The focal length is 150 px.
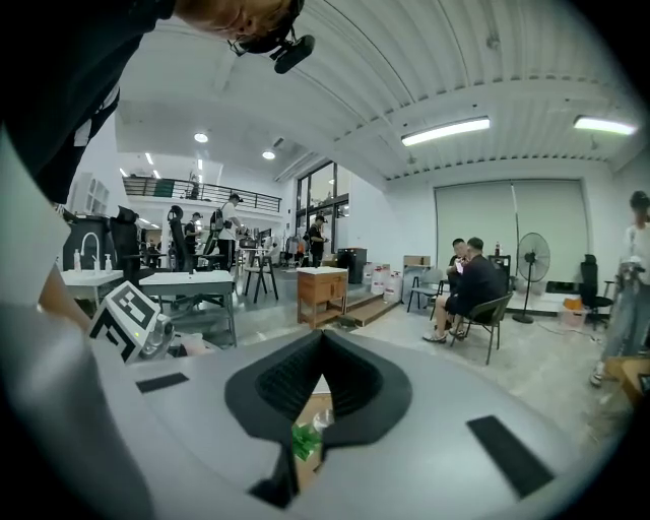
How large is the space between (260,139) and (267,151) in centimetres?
83.6

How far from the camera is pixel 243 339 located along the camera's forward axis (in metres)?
1.435

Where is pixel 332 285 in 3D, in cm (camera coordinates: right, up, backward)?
(9.1, -37.8, -191.0)

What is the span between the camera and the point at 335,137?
2.118 metres

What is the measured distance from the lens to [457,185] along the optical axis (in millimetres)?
2471

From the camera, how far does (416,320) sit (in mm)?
2022

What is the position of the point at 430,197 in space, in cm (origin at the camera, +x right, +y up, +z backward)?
(229.4, 128.2, -286.7)

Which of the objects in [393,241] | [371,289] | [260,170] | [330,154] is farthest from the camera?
[260,170]

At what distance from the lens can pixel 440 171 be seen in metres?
2.603

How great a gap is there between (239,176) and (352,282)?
689.4cm

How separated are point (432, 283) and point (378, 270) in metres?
1.024

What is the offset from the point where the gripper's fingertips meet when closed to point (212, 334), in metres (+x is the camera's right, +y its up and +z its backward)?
(-1.094, -0.718, -1.102)

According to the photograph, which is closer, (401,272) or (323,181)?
(401,272)

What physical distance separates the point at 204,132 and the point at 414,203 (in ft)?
23.330

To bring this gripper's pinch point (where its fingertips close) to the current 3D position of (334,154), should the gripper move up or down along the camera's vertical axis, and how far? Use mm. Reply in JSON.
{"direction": "up", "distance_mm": 1745}

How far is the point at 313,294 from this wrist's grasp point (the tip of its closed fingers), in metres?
1.682

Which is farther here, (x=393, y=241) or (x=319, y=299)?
(x=393, y=241)

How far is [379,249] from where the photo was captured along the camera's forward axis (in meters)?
3.836

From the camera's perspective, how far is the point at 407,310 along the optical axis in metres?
2.401

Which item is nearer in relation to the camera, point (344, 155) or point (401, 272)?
point (344, 155)

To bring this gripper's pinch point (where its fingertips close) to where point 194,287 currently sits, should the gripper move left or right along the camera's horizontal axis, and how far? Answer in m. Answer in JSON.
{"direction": "left", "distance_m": 0.900}

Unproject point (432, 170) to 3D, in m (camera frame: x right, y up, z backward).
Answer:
(2.344, 1.887, -2.714)

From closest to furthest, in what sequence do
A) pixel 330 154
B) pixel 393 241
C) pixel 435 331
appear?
pixel 435 331 < pixel 330 154 < pixel 393 241

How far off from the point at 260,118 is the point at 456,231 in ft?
12.727

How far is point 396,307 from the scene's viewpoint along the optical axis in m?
2.642

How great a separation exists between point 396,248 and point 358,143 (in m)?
2.450

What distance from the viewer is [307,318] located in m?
1.913
